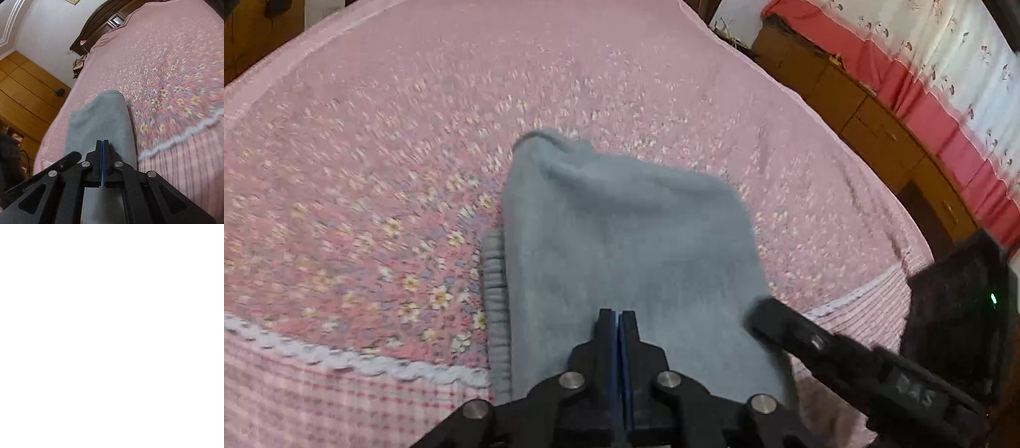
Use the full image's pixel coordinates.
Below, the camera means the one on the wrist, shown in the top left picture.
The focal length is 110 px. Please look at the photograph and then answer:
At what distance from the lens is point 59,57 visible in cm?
219.5

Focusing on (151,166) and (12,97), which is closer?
(151,166)

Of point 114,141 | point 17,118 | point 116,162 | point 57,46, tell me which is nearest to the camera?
point 116,162

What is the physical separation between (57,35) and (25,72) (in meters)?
1.20

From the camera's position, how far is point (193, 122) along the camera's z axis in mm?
87

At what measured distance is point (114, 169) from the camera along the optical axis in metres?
0.07

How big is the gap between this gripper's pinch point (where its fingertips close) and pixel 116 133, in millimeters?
23

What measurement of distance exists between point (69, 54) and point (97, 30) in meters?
0.90

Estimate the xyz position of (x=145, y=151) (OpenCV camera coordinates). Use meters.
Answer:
(0.039, 0.045, 0.114)

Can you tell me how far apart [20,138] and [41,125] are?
50.8 cm

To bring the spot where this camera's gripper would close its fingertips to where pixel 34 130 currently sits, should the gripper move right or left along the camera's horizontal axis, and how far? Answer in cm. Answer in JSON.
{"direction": "left", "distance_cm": 137.8}

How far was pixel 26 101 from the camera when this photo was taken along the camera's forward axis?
163.9 centimetres

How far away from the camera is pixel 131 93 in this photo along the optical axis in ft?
0.64

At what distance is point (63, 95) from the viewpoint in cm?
248.6

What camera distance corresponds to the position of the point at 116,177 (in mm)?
67

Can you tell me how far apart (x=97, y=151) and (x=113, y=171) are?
3.1 centimetres

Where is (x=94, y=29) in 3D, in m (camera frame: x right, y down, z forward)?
(-0.306, -1.725, 1.711)

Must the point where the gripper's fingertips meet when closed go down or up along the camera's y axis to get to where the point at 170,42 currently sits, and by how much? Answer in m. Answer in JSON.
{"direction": "up", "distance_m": 0.204}

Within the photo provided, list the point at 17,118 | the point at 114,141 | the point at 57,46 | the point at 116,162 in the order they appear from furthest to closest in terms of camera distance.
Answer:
the point at 57,46 > the point at 17,118 > the point at 114,141 > the point at 116,162

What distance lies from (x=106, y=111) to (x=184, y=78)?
0.424ft

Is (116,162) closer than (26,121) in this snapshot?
Yes

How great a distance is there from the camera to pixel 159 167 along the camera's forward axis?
0.09m

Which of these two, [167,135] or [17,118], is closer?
[167,135]

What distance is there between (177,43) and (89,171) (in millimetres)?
273

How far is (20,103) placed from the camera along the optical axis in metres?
1.52

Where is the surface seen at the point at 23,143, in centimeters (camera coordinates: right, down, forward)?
(-152.9, 53.7, 129.9)

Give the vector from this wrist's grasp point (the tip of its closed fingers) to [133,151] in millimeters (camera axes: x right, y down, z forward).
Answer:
(36, 3, -11)
